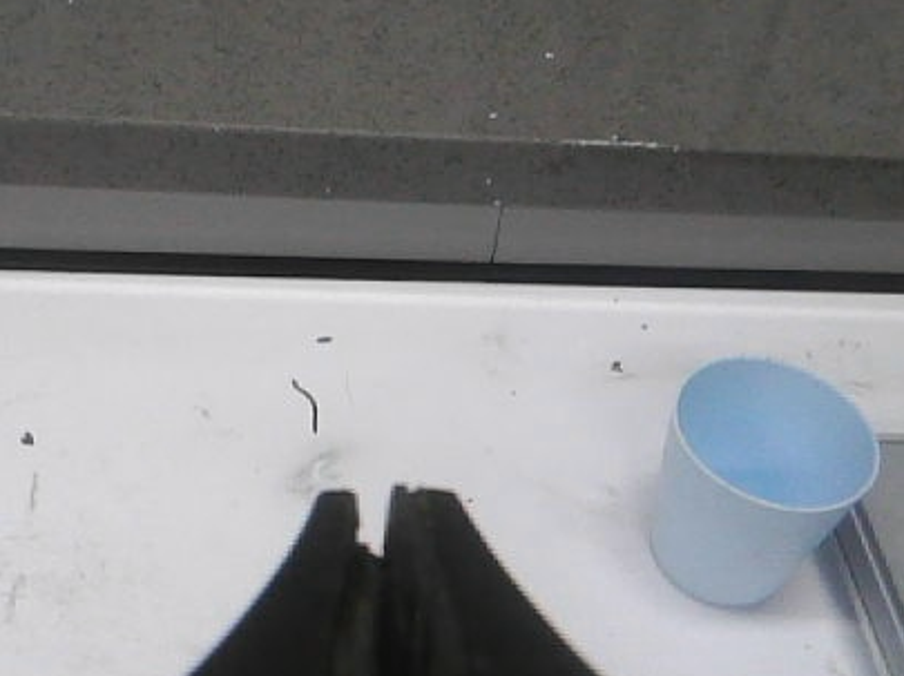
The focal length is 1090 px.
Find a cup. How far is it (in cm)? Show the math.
Pixel: (771, 454)
Endpoints: (662, 569), (823, 381)
Size in pixels = sqrt((823 - 662)**2 + (569 - 381)**2) = 248 px
Actual size ~ 10.0 cm
Distance = focal length * actual size / size in pixels = 1090 * 10.0 / 248 = 44.0 cm
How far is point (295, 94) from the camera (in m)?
0.529
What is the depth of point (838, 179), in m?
0.536
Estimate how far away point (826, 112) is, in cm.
55.2
